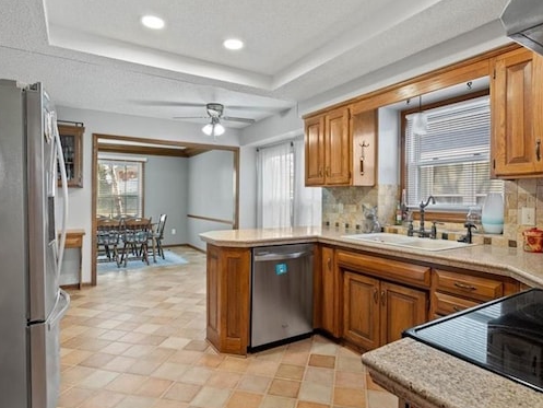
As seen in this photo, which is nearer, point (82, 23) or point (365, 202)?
point (82, 23)

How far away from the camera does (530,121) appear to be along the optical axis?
6.72 feet

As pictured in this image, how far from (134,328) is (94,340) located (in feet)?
1.22

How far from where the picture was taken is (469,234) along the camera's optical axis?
258 cm

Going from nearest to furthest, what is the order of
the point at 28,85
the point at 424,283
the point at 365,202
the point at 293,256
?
the point at 28,85, the point at 424,283, the point at 293,256, the point at 365,202

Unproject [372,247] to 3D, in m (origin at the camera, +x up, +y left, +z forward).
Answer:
(-0.31, -0.72, 2.52)

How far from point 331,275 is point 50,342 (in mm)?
1956

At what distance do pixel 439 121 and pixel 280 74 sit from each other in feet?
5.04

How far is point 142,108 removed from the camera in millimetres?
4825

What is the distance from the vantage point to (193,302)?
4.24 meters

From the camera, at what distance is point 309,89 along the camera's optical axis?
3557 mm

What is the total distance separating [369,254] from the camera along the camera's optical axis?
2575 millimetres

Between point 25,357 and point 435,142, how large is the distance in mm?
3258

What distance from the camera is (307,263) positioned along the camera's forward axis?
9.88 feet

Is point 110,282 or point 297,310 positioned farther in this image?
point 110,282

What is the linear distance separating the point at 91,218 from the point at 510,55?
4.92 metres

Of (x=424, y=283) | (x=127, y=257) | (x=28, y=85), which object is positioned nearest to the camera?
(x=28, y=85)

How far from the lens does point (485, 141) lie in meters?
2.77

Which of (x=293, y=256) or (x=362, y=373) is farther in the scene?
(x=293, y=256)

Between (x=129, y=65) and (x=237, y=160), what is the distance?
10.7 ft

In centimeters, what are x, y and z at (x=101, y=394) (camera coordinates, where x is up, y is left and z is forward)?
(-117, 105, 222)

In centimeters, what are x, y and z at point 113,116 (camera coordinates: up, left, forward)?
(122, 221, 511)

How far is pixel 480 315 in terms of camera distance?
3.31 ft
